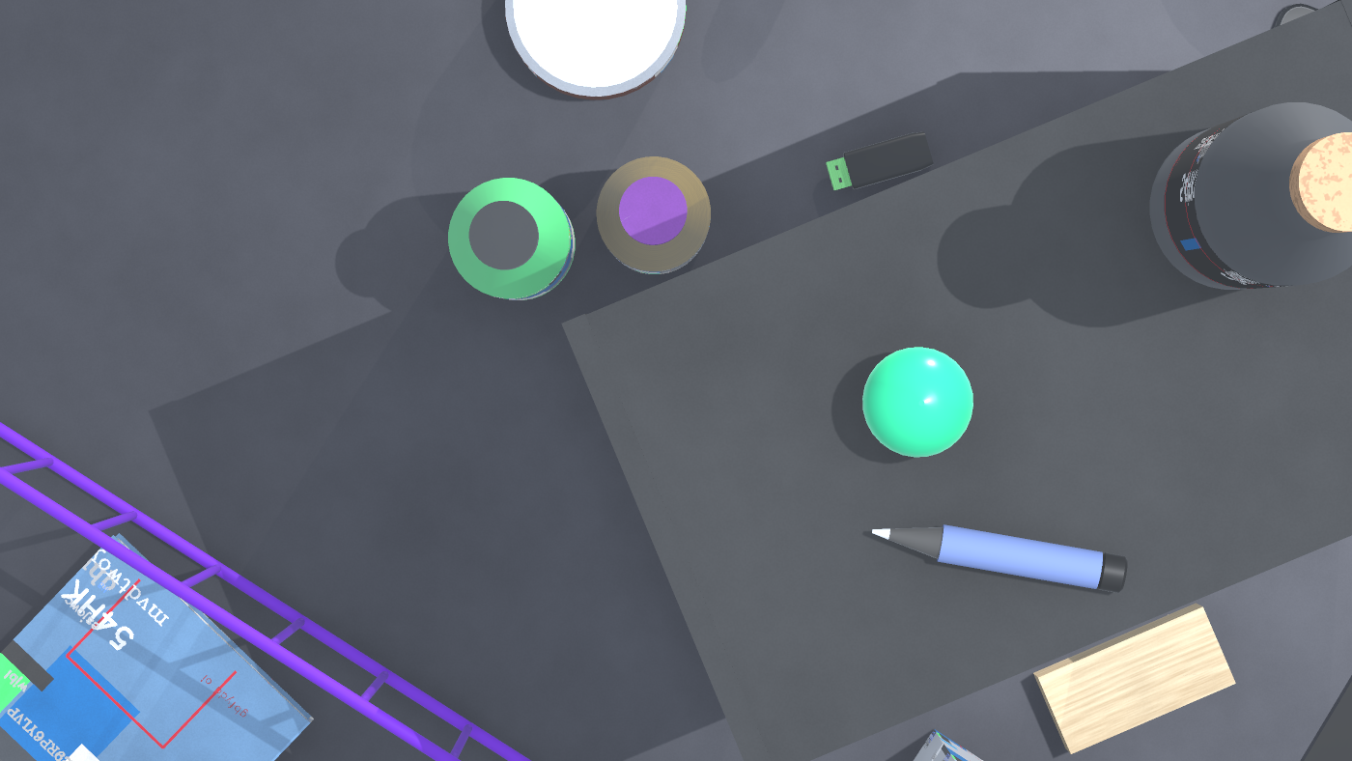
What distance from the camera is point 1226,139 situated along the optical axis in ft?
3.92

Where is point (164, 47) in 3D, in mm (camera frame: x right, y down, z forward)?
(-245, -159, 1748)

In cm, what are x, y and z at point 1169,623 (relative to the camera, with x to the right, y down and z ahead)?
(23.4, 11.5, 172.8)

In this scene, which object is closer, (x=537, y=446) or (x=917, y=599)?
(x=917, y=599)

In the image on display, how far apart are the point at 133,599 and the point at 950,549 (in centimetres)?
54.3

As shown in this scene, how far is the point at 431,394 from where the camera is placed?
1.75 metres

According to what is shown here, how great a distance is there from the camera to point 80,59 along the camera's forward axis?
5.735 feet

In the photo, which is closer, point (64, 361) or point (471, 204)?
point (471, 204)

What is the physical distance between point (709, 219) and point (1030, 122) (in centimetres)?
19.1

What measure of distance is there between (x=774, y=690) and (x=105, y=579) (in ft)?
1.63

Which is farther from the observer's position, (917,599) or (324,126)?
(324,126)

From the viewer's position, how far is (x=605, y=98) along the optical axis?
1.73 m

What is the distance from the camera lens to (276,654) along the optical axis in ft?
5.27

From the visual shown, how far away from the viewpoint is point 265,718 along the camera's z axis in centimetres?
173.3

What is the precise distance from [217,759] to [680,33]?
0.41 meters

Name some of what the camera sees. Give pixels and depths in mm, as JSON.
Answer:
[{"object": "bottle", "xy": [511, 239], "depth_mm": 1589}]

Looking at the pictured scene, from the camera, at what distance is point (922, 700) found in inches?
52.73

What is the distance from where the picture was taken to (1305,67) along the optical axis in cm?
133.7
